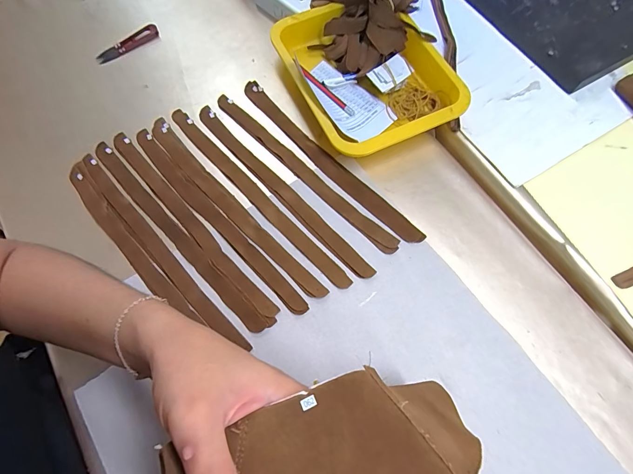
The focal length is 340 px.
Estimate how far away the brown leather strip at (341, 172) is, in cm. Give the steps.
Edges: (245, 87), (417, 242)
Real size ≈ 30.9 cm
Size in pixels = √((417 - 245)² + (242 - 87)²) = 232 px
Distance from the camera = focal length · real size / size in pixels = 340 · 30.9 / 232 = 45.3 cm
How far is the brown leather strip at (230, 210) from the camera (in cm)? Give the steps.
Edges: (154, 124), (319, 297)
Real size ≈ 29.6 cm
Size in pixels = √((319 - 154)² + (297 - 124)²) = 239 px
Distance from the camera = focal length · real size / size in pixels = 340 · 29.6 / 239 = 42.1 cm
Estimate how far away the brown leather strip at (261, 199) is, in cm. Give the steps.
Edges: (173, 112), (347, 287)
Real size ≈ 31.3 cm
Size in pixels = √((347 - 173)² + (287 - 112)²) = 247 px
Distance from the camera = focal length · real size / size in pixels = 340 · 31.3 / 247 = 43.1 cm
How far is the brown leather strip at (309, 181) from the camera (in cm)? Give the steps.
Edges: (217, 100), (395, 250)
Real size ≈ 30.2 cm
Size in pixels = √((395 - 217)² + (250 - 100)²) = 233 px
Distance from the camera = focal length · real size / size in pixels = 340 · 30.2 / 233 = 44.1 cm
